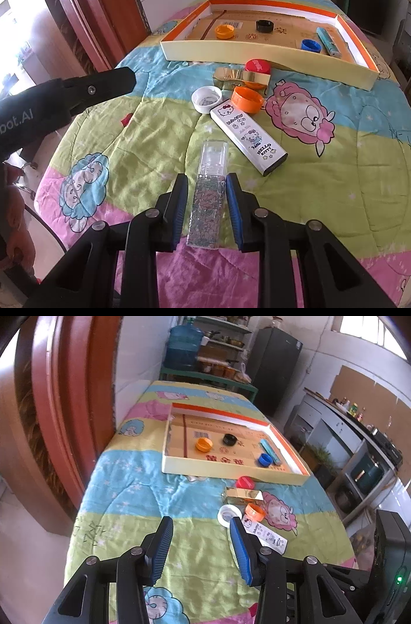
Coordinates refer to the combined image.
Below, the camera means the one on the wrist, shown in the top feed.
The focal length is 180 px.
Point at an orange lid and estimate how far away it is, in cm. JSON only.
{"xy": [246, 100], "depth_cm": 15.3}
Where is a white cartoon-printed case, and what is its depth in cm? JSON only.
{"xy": [248, 137], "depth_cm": 14.4}
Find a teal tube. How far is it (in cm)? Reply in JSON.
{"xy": [327, 40], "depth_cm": 21.2}
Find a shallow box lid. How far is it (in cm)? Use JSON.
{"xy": [256, 52], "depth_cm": 19.3}
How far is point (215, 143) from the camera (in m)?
0.14
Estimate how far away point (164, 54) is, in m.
0.26
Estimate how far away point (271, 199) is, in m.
0.12
